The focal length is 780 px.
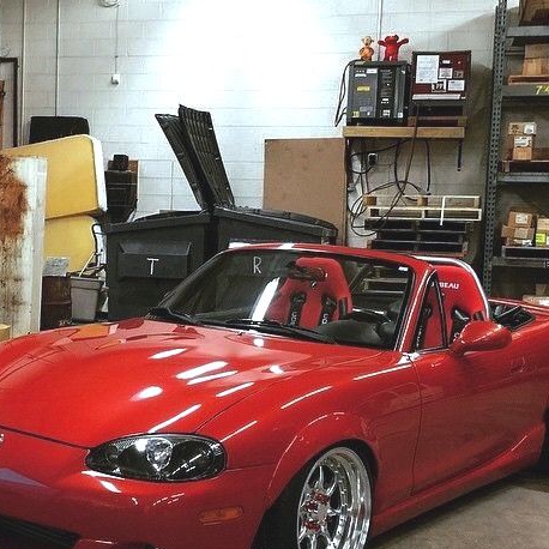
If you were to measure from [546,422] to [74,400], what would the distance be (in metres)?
2.35

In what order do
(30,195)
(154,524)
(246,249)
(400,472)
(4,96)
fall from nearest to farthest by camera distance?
(154,524)
(400,472)
(246,249)
(30,195)
(4,96)

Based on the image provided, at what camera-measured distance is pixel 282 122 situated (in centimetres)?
923

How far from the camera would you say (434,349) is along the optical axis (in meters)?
2.91

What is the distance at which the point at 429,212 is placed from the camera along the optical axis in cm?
800

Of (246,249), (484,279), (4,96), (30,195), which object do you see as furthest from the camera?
(4,96)

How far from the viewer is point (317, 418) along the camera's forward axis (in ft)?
7.27

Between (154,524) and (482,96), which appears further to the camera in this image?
(482,96)

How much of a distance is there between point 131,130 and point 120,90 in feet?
1.74

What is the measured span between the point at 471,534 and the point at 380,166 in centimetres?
637

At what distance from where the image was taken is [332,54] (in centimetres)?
911

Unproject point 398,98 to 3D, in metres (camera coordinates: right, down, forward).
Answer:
(1.30, -1.85, 8.21)

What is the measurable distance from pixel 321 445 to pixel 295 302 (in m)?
1.02

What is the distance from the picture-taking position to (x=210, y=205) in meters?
7.28

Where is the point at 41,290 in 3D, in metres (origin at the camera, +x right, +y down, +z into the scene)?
(-2.05, 0.14, 6.75)

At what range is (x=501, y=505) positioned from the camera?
132 inches

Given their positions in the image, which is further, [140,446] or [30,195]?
[30,195]

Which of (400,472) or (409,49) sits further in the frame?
(409,49)

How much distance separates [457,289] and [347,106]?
5.44 metres

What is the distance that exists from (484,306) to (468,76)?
5285mm

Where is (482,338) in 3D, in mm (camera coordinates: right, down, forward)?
(747, 230, 2828)

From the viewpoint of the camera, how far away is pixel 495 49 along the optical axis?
8.10 meters

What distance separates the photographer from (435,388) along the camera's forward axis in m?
2.74
